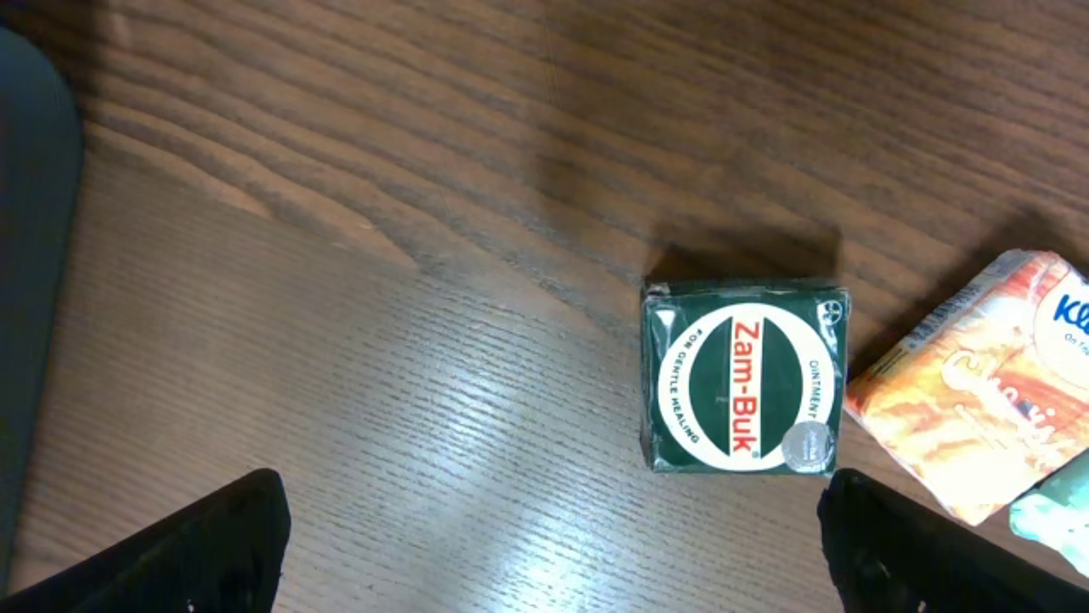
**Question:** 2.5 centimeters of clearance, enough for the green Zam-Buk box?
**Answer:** No

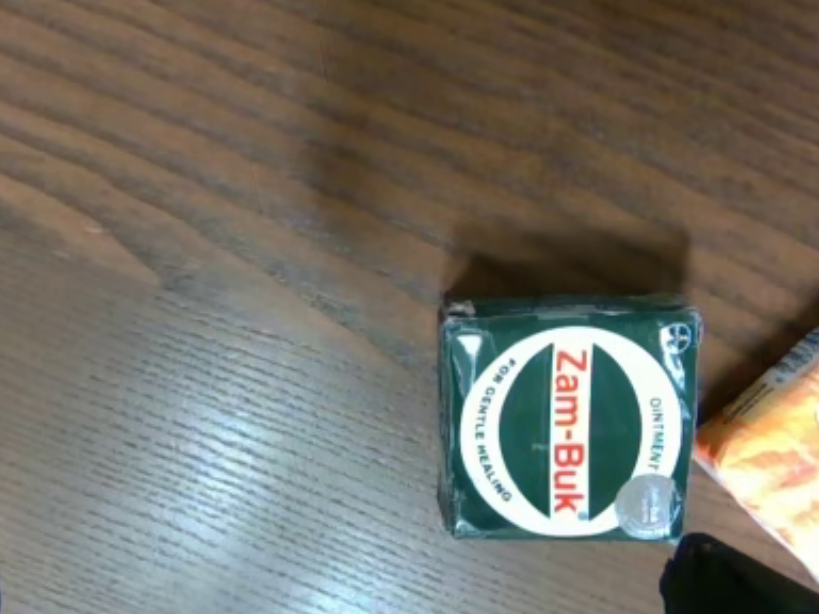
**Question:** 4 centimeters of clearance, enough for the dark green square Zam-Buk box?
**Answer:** No

